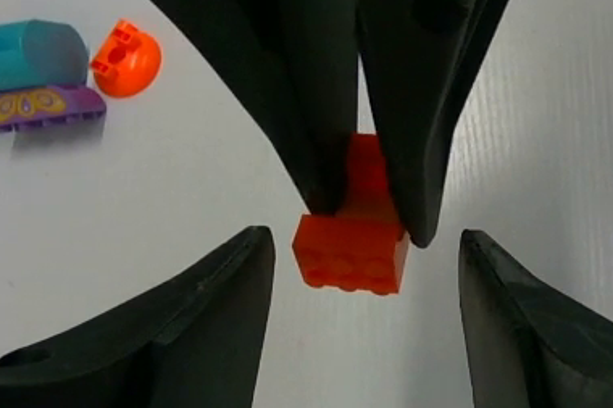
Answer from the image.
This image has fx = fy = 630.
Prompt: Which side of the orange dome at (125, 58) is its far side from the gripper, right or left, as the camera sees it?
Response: left

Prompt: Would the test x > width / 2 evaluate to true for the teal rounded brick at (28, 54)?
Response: no

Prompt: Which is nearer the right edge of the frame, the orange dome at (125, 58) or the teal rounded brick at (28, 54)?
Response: the orange dome

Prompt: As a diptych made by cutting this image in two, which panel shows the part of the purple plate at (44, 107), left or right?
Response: left

